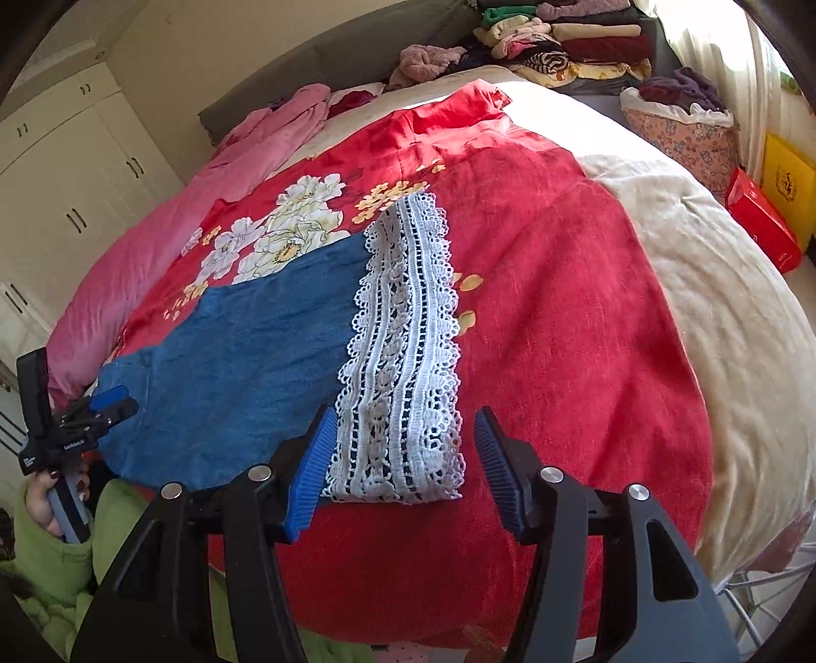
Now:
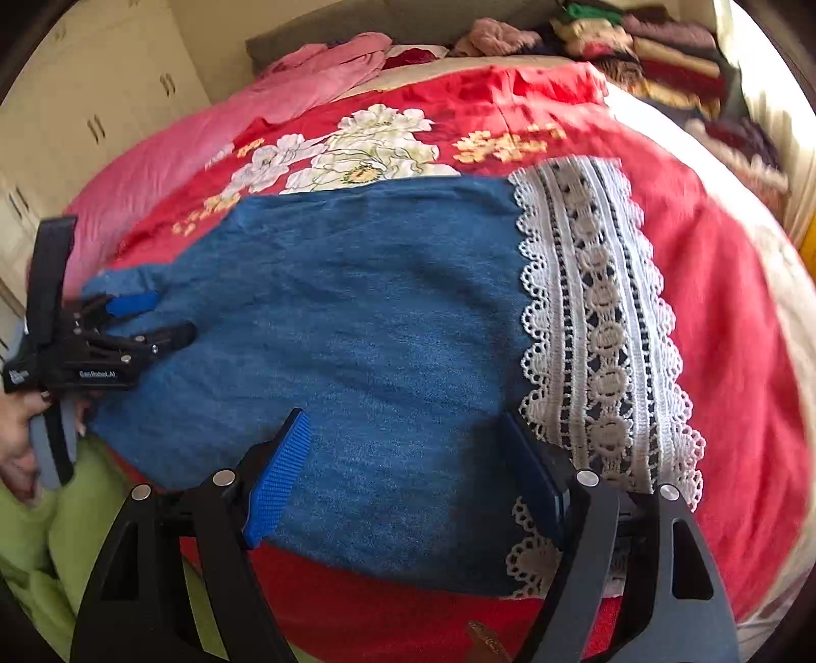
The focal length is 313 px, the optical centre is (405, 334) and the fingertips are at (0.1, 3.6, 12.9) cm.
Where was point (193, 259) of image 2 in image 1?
[176, 340]
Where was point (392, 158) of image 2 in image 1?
[309, 231]
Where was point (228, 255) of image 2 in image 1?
[201, 335]
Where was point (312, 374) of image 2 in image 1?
[242, 418]
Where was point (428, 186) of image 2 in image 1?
[319, 255]
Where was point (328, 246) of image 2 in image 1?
[256, 318]
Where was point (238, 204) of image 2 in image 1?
[205, 293]
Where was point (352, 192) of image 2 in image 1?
[275, 273]
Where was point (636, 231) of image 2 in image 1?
[439, 261]
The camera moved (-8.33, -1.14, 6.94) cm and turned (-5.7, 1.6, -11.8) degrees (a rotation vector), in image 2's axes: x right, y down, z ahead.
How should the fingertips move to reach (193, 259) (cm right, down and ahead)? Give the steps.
Match in image 1: (176, 340)
Lens distortion: too large to triangulate
Estimated depth ~ 21.6 cm
Right of the camera ~ -18.0 cm
Down from the camera ~ -6.4 cm
From the fingertips = (right, down, depth) - fingertips = (-18.0, -6.4, 21.6) - (0.1, 3.6, 12.9) = (-18.1, -10.0, 8.7) cm
If I closed now, would that point be between the fingertips? no
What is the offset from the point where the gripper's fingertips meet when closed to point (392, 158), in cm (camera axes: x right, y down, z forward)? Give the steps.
Match in image 1: (309, 231)
Lens distortion: too large to triangulate
Estimated depth ~ 27.0 cm
Right of the camera ~ -1.2 cm
Down from the camera ~ -17.2 cm
From the fingertips = (right, down, depth) - fingertips = (-1.2, -17.2, 27.0) - (0.1, 3.6, 12.9) = (-1.3, -20.8, 14.1) cm
If I closed now, would that point be between the fingertips? no
